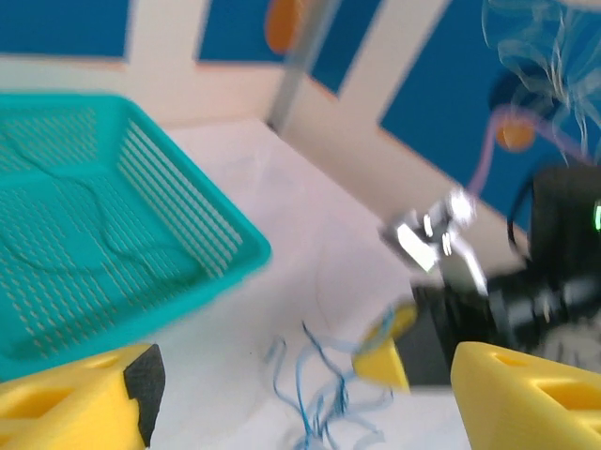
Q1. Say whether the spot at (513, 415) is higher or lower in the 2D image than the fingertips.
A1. Lower

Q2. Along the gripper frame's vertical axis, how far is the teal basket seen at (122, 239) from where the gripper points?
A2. 146 mm down

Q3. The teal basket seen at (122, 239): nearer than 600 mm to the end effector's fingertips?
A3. Yes

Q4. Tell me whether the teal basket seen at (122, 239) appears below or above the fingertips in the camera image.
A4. Above

